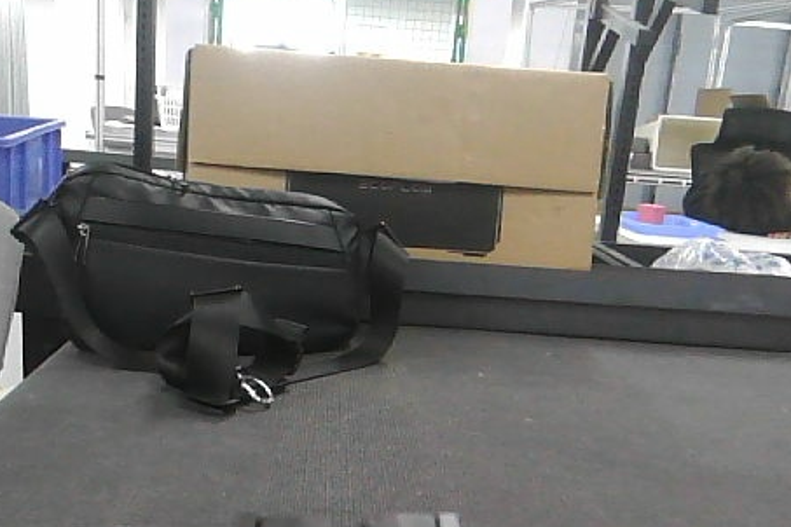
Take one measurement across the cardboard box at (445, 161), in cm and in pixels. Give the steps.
Real span: about 45.5 cm
Edges: (181, 142), (599, 172)
Apparent span = sqrt((599 - 181)^2 + (172 - 142)^2) = 419 px
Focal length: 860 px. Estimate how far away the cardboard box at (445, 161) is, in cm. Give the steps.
Distance = focal length * real span / apparent span = 860 * 45.5 / 419 = 93.4 cm
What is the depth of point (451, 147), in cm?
92.9
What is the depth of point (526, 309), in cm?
94.7
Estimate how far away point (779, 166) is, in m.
2.324
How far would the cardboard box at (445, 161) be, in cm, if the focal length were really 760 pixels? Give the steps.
Distance = focal length * real span / apparent span = 760 * 45.5 / 419 = 82.5 cm
